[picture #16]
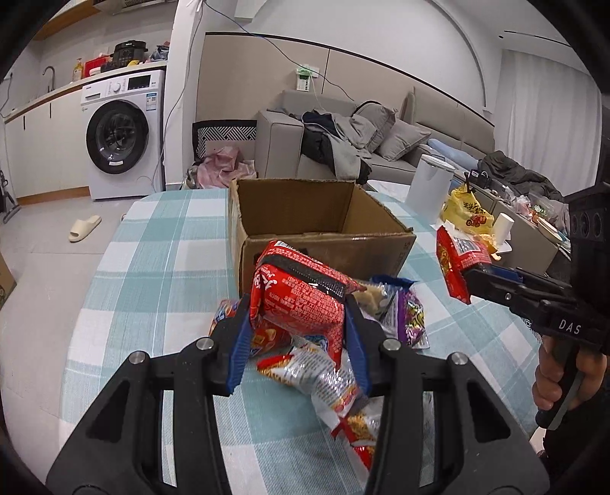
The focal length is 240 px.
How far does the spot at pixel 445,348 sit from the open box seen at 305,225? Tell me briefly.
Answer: Looks like 339 mm.
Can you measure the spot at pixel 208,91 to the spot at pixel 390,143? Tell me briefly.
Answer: approx 1824 mm
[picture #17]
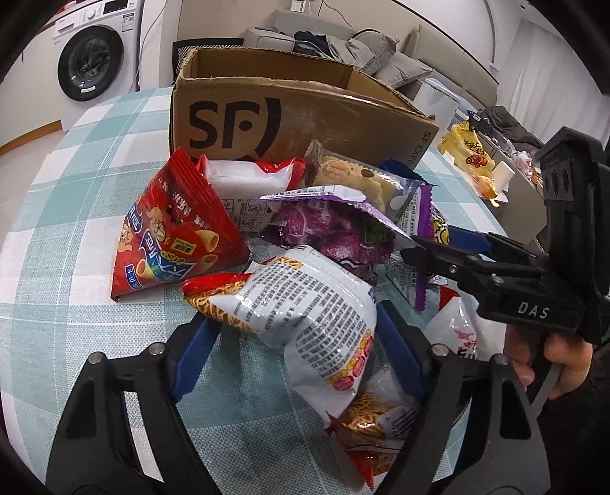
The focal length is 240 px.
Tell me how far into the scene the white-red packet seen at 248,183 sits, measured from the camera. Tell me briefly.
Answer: Depth: 147 mm.
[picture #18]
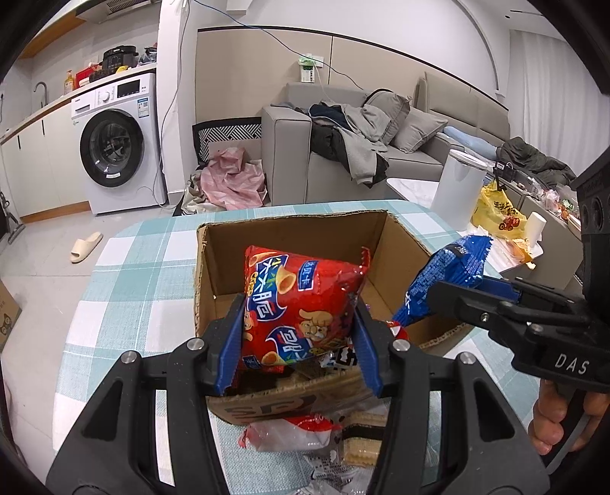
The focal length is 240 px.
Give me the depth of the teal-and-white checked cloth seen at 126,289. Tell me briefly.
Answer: About 298 mm.
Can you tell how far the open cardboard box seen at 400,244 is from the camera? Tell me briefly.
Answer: I'd estimate 267 mm.
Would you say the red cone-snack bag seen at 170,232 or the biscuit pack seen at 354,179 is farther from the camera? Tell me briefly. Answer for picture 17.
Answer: My answer is the biscuit pack.
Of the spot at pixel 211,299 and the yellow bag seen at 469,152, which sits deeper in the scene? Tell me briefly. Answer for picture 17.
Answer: Probably the yellow bag seen at 469,152.
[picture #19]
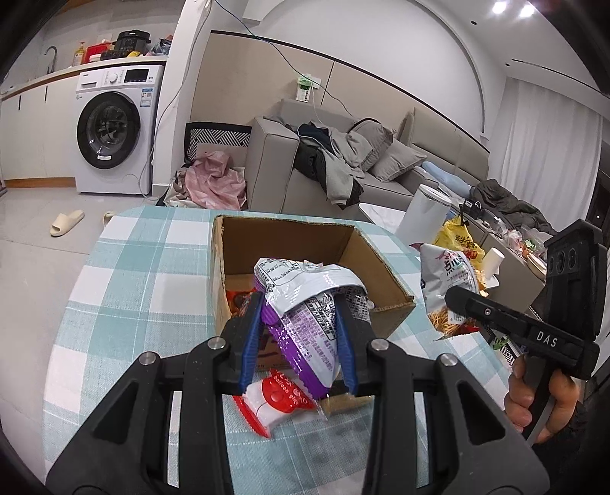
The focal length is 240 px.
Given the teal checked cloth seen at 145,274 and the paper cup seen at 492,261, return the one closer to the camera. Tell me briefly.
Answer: The teal checked cloth is closer to the camera.
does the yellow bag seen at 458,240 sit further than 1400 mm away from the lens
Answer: No.
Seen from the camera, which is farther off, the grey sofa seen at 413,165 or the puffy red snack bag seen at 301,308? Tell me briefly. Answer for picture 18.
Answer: That would be the grey sofa.
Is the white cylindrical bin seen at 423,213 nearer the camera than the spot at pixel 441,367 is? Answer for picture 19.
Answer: No.
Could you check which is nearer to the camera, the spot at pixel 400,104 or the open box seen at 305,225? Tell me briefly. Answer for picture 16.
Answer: The closer one is the open box seen at 305,225.
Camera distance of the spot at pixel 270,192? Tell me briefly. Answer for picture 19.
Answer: That's 1597 mm.
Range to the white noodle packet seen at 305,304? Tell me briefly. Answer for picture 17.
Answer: The camera is 90 mm from the white noodle packet seen at 305,304.
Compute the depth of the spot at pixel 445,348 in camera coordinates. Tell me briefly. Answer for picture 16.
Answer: The depth is 275 mm.
